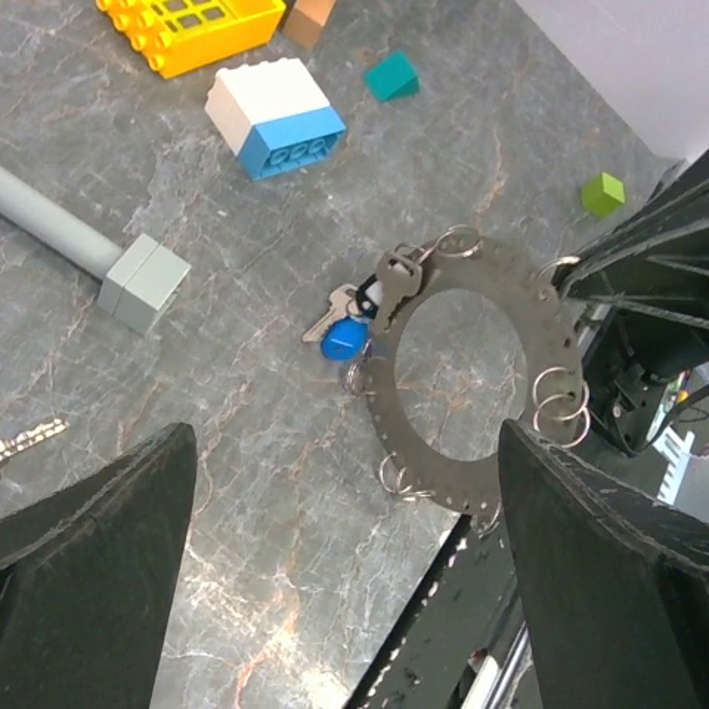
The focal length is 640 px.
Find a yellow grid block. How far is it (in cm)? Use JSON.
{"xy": [188, 33], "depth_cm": 38.3}
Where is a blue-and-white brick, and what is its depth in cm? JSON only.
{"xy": [275, 118], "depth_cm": 38.2}
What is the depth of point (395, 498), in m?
0.36
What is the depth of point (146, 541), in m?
0.11
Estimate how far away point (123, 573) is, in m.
0.10
